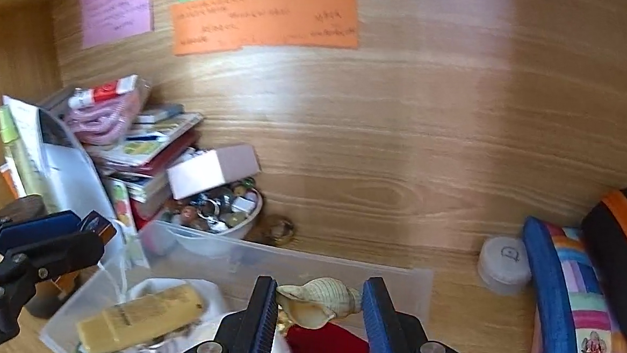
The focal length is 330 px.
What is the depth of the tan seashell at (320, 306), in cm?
12.6
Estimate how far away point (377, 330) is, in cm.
9.0
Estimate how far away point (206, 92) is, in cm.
34.4
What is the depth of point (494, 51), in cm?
23.7
